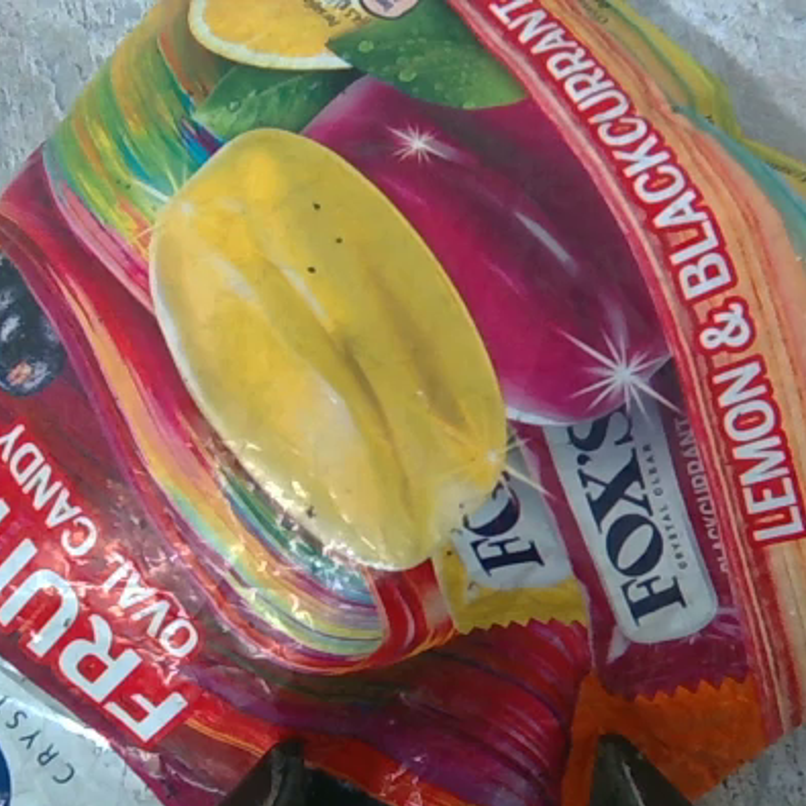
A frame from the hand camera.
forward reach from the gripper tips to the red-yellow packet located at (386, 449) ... 0.9 centimetres
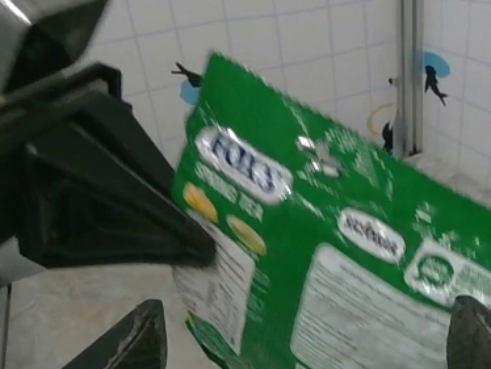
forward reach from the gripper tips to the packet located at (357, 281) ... 5.8 centimetres
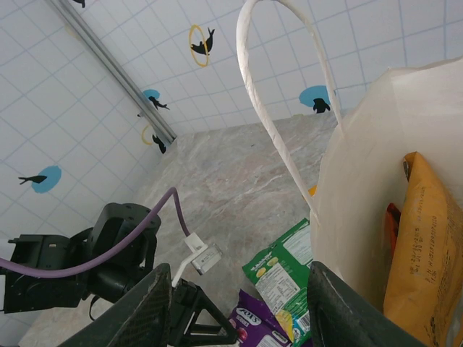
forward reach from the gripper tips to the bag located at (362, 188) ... 12.0 centimetres
